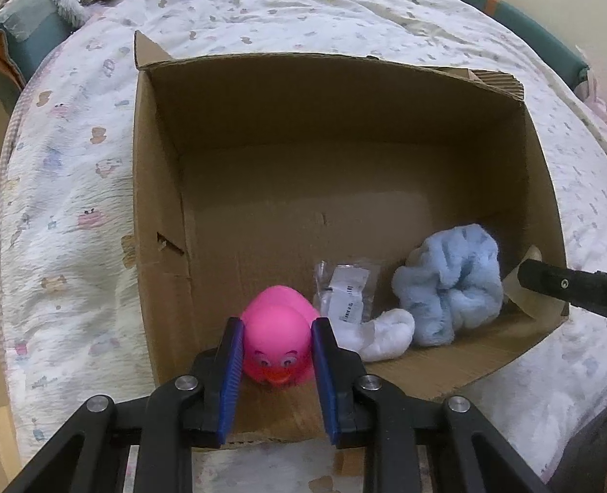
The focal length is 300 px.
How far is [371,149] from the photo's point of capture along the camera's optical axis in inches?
9.81

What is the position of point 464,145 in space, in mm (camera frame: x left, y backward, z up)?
(-168, -264, 103)

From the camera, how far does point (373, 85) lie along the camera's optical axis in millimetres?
164

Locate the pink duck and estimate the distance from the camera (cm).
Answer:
(279, 344), 10.6 cm

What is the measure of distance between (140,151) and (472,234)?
22.2cm

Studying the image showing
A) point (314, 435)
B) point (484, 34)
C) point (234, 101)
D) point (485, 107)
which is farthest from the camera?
point (484, 34)

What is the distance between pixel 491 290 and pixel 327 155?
0.544ft

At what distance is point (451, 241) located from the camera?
20.2 centimetres

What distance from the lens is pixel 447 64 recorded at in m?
0.519

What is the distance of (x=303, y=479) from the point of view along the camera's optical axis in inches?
6.41

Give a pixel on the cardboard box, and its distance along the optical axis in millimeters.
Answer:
(328, 112), 192 millimeters

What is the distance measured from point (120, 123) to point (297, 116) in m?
0.228

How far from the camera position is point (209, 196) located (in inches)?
8.41

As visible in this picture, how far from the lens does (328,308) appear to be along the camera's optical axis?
0.666ft

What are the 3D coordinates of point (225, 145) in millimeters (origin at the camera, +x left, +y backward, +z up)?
(59, -214, 78)

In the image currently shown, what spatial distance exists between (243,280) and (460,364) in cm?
15.8

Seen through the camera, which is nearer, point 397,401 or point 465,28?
point 397,401

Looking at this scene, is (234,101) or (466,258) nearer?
(234,101)

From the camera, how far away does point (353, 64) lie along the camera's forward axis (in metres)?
0.142
